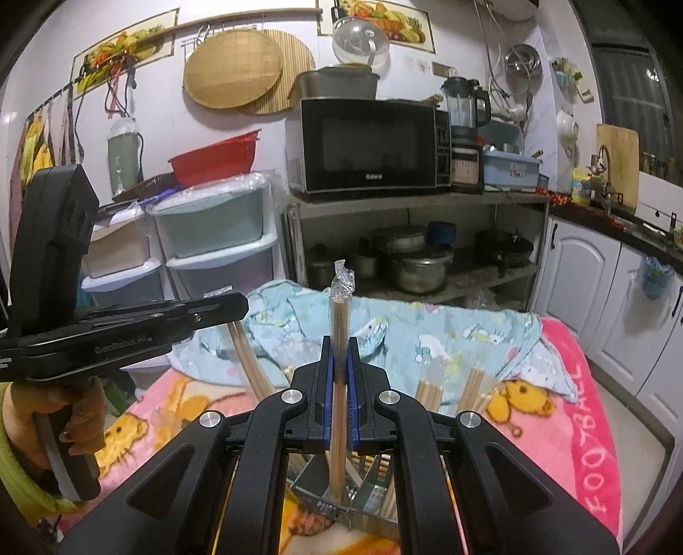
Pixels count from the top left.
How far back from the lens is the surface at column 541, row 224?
97.9 centimetres, roughly.
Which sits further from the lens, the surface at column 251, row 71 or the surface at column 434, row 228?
It would be the surface at column 434, row 228.
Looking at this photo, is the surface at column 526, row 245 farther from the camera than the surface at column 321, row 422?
yes
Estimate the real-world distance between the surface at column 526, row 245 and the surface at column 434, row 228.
Best guess: 54.3 centimetres.
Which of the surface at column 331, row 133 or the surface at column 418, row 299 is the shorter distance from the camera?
Pretty sure it's the surface at column 331, row 133.
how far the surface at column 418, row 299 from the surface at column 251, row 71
Just about 103.3 centimetres.
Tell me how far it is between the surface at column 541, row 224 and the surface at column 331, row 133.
Roughly 108.9 centimetres in a straight line.
